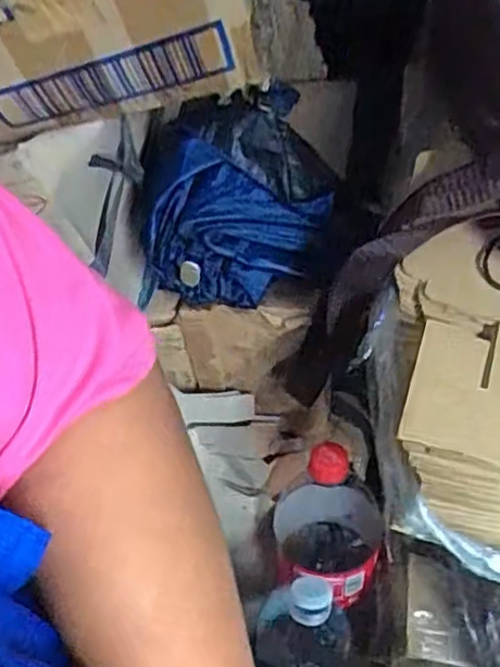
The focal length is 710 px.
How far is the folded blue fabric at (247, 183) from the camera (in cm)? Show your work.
Endpoints: (236, 92), (234, 308)
True span ≈ 15.8 cm
Span in pixels = √((236 - 234)² + (308 - 92)²) = 216 px
Distance = focal length · true span / span in pixels = 710 · 15.8 / 216 = 51.9 cm
